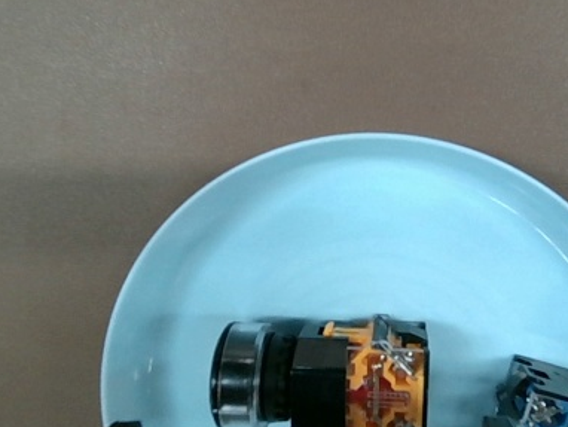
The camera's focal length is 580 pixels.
the spot at (543, 275) depth from viewpoint = 18 cm
the orange switch @ (326, 384) distance to camera = 17 cm
depth at the spot at (226, 396) = 18 cm
the light blue plate @ (317, 170) z-depth = 19 cm
